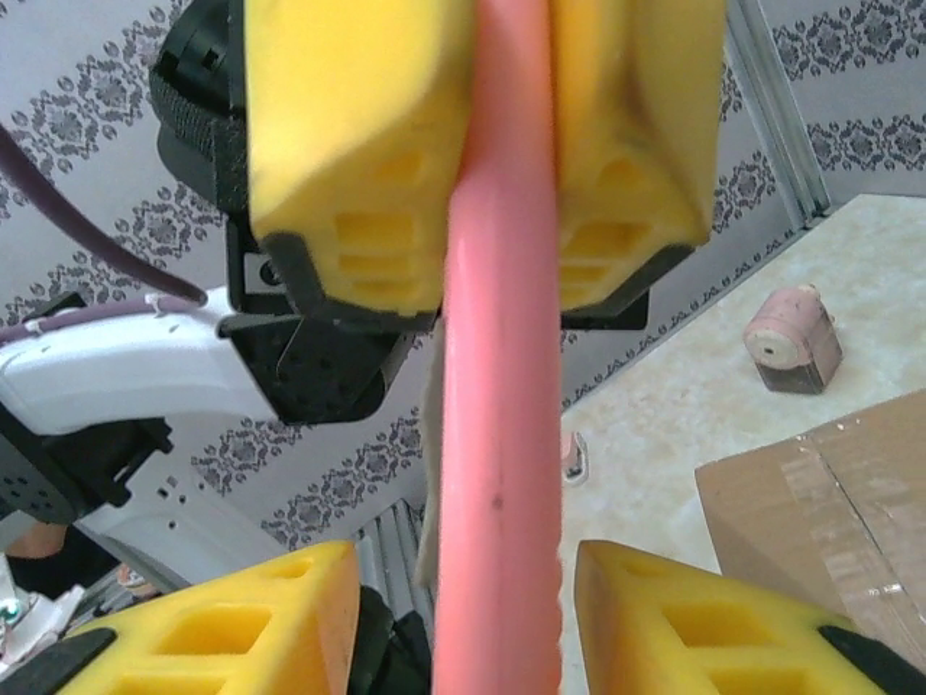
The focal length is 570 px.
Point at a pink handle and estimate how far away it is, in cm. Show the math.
Position in the image: (499, 621)
Opposite edges: (448, 346), (559, 349)
Size in pixels = sqrt((559 - 448)^2 + (349 - 346)^2) = 111 px
Real size: about 1.2 cm
Distance = focal length * real size / size in pixels = 570 * 1.2 / 111 = 6.2 cm
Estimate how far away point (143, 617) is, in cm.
6.6
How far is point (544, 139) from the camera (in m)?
0.06
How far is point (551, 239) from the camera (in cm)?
6.1
